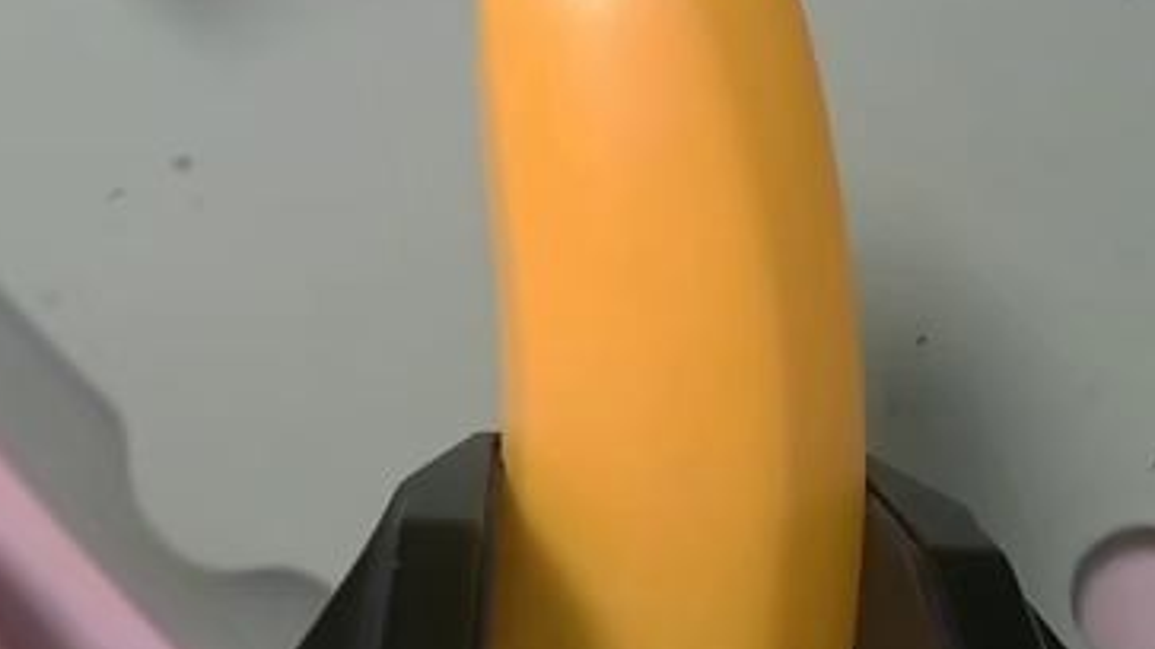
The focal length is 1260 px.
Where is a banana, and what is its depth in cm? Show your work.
Position in the image: (682, 367)
Opposite edges: (504, 368), (860, 370)
Span in the image = √((860 - 504)² + (370 - 368)²) = 356 px
Physical span ≈ 3.1 cm
Depth = focal length · physical span / span in the image = 1260 · 3.1 / 356 = 11.0 cm
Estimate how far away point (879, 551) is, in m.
0.113
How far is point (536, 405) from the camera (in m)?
0.110
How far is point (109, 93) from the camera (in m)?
0.211
